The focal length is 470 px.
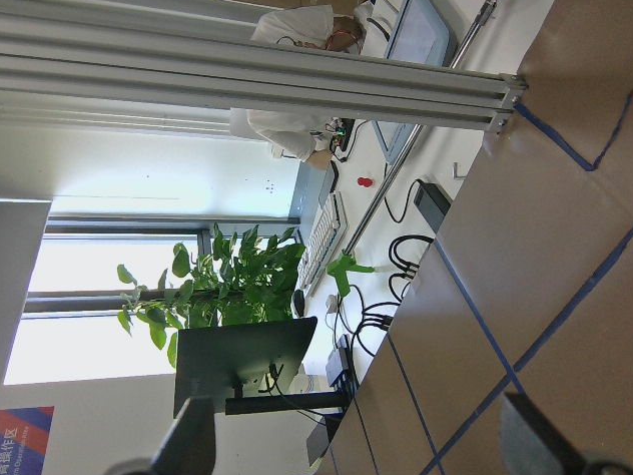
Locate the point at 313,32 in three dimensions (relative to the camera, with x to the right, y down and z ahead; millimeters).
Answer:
(-8, -651, 1480)

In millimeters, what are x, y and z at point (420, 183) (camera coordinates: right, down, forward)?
(194, -100, 872)

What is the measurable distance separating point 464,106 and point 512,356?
302mm

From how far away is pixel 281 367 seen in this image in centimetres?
119.9

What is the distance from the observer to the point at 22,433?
7.438ft

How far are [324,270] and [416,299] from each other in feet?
2.320

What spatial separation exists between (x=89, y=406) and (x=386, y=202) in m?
2.160

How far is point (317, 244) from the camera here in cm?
144.9

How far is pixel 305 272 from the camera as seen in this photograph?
1.569 m

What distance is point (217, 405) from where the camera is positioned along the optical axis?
1.280m

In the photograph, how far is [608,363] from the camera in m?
0.437

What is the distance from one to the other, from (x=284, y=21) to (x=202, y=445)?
1.610m

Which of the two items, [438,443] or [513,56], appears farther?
[438,443]

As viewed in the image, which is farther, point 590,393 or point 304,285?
point 304,285

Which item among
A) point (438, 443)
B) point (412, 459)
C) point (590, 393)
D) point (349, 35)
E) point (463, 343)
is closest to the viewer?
point (590, 393)

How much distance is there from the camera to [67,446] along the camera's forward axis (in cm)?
227.7

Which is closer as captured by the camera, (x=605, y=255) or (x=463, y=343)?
(x=605, y=255)

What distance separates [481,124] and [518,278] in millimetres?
188

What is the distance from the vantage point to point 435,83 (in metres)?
0.504

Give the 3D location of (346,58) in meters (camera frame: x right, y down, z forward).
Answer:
(0.030, -0.181, 0.472)

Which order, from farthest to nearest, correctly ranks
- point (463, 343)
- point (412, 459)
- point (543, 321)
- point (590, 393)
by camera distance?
1. point (412, 459)
2. point (463, 343)
3. point (543, 321)
4. point (590, 393)

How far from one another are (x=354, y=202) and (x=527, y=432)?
111.4cm

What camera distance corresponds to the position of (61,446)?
2.271 metres
